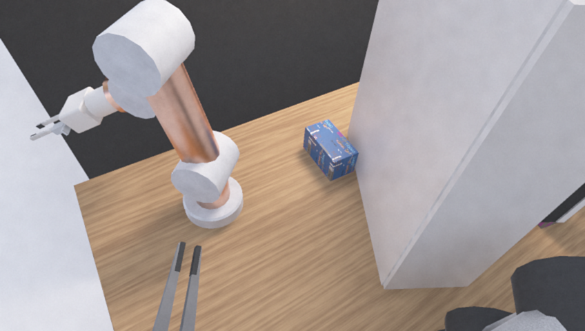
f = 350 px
Distance, the box at (330,149) to point (323,131), in cm? Return JSON. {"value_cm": 6.0}
depth from camera for the box at (330,149)
[cm] Return JSON. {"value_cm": 76.7}
what is distance of point (323,131) to the camera
[cm] Return JSON. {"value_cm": 80.5}
